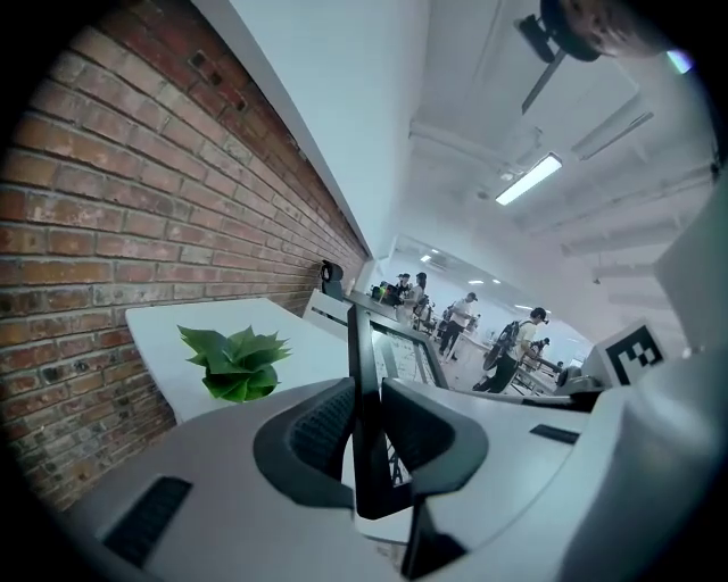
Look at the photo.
Q1. Need the farther of the spot at pixel 223,174 and the spot at pixel 291,266 from the camera.
A1. In this photo, of the spot at pixel 223,174 and the spot at pixel 291,266, the more distant one is the spot at pixel 291,266.

Q2. For this image, determine the depth of the spot at pixel 405,142.
A2. In camera coordinates, the spot at pixel 405,142 has a depth of 1.573 m.

Q3. Where along the depth axis is the spot at pixel 256,243, counting from the camera?
A3. The picture puts the spot at pixel 256,243 at a depth of 0.645 m.

Q4. Estimate the distance that separates the spot at pixel 291,266 and the spot at pixel 405,142.
A4. The spot at pixel 405,142 lies at a distance from the spot at pixel 291,266 of about 1.898 m.

Q5. So how far away from us is the spot at pixel 295,308 in this picture?
A5. From where the picture was taken, the spot at pixel 295,308 is about 1.233 m away.

Q6. Is the spot at pixel 317,258 at a shallower depth than the spot at pixel 258,185?
A6. No.

